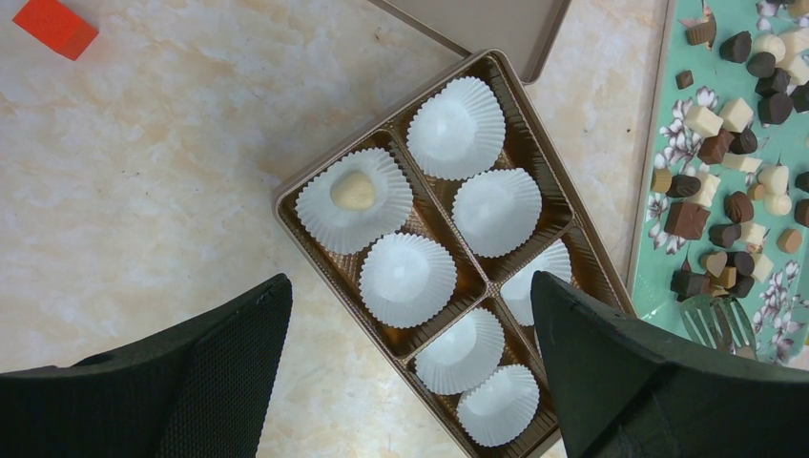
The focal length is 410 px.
(1) whats the distance gripper tips -> the red block at (31, 19)
Measure in centimeters. Use a full sentence.
Solution: The gap between the jaw tips and the red block at (31, 19) is about 27.4 cm.
(2) whats the distance gripper tips -> the paper cup at (343, 229)
Measure in centimeters. Use a full sentence.
Solution: The gap between the jaw tips and the paper cup at (343, 229) is about 18.1 cm.
